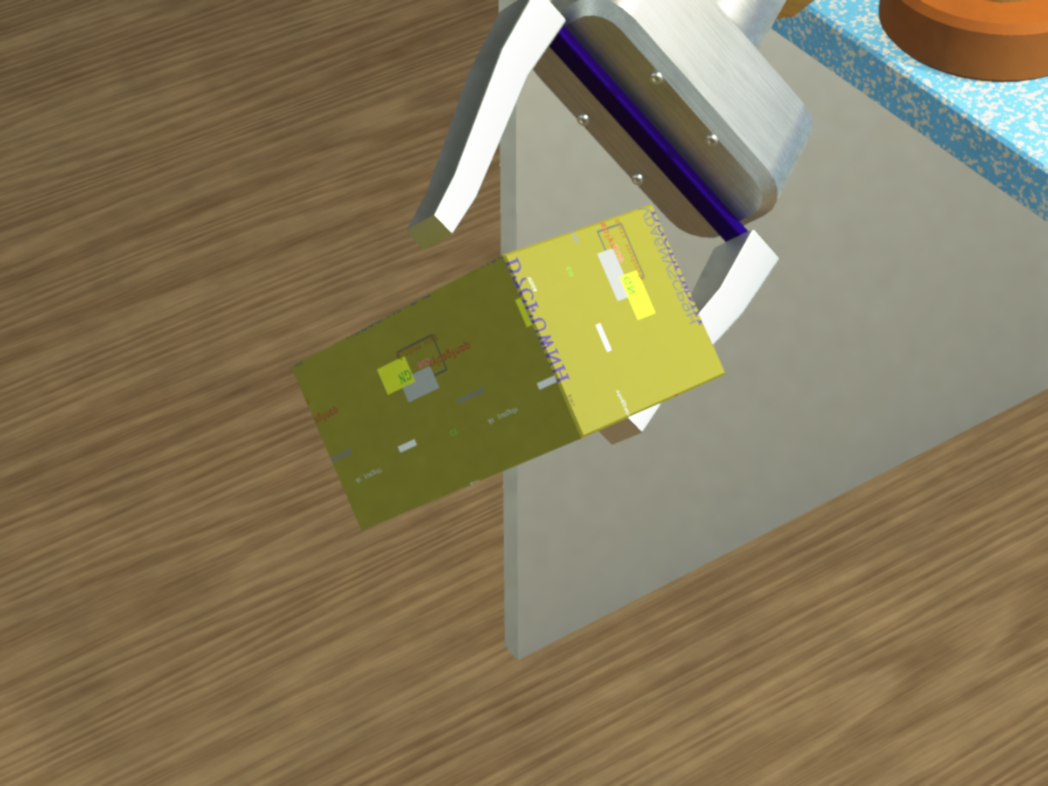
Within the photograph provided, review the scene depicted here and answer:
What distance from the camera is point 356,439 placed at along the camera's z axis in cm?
80.2

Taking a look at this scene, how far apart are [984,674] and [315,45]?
1155 mm

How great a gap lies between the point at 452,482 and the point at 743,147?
20.1 cm

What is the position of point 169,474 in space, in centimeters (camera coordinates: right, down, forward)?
(-32.6, 7.5, 204.3)

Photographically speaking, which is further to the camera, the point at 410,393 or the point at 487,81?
the point at 487,81

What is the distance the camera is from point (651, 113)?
2.896 feet

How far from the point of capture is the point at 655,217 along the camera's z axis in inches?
30.76

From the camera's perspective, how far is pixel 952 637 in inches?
74.47

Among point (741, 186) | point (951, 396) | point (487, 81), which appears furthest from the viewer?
point (951, 396)

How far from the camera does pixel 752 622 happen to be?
1904mm

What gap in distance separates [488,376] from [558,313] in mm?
33

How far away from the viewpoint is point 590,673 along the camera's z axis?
186.1 cm

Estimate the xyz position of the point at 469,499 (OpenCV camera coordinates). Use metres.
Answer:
(-0.050, 0.097, 2.018)

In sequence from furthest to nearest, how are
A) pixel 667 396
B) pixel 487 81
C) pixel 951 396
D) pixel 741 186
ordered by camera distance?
pixel 951 396, pixel 741 186, pixel 487 81, pixel 667 396

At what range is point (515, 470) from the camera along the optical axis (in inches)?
68.07

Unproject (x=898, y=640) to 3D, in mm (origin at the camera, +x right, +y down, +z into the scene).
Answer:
(318, 211, 1889)

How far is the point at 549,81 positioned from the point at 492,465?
7.97 inches

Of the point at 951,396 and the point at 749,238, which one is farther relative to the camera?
the point at 951,396

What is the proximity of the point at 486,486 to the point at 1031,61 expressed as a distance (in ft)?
3.20

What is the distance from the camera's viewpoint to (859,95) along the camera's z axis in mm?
1712

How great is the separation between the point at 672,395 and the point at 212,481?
1.32 metres

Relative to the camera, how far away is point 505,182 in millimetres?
1559
